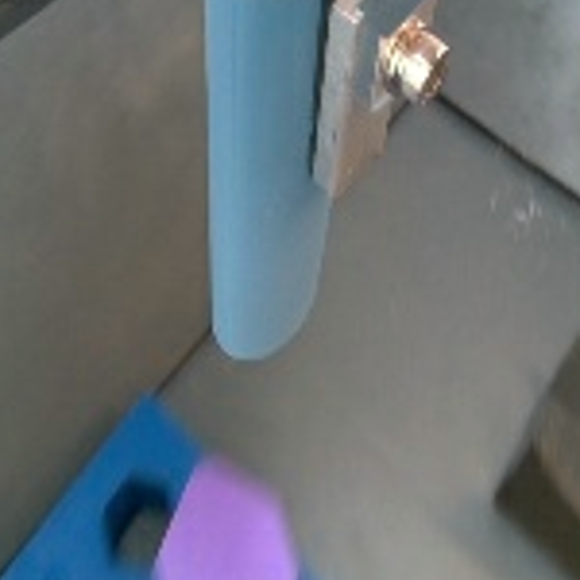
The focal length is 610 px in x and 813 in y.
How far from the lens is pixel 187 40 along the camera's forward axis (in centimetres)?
43.3

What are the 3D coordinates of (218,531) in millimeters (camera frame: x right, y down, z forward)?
(-30, 75, 256)

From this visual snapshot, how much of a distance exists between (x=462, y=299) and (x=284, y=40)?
40.8 centimetres

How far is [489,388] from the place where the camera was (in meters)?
0.463

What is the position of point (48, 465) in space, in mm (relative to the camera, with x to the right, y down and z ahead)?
(-158, 86, 393)

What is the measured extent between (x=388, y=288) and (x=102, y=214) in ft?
0.749

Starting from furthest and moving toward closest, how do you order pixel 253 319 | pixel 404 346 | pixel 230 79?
pixel 404 346
pixel 253 319
pixel 230 79

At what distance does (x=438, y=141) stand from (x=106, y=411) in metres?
0.348

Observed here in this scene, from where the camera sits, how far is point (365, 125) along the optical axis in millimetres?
124

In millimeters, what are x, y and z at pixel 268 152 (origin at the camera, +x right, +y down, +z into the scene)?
(-5, -23, 135)

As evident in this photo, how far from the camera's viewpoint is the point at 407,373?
0.463m

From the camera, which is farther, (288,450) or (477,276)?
(477,276)

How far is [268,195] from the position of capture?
14.4 cm

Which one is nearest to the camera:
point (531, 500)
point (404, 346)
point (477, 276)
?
point (531, 500)

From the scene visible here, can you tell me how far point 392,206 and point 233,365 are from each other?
178 mm

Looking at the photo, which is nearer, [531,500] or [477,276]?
[531,500]

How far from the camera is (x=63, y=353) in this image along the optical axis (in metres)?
0.394

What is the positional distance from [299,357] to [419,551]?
12.9cm

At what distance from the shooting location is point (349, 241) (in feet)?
1.681

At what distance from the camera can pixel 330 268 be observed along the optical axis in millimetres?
499

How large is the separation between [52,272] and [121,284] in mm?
49

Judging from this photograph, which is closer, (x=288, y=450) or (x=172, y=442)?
(x=172, y=442)

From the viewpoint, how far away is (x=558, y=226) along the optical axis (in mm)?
531
